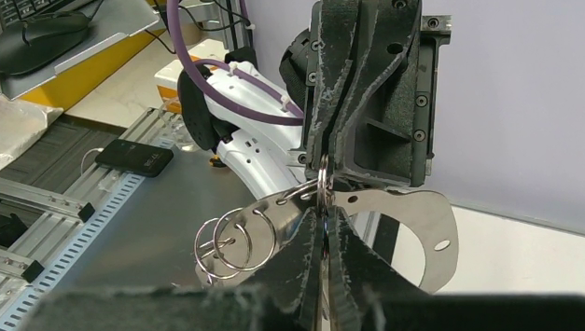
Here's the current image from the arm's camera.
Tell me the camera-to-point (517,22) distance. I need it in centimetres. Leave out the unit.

52.9

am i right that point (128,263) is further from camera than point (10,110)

No

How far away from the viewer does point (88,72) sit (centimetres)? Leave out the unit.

235.3

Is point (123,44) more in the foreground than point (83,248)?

No

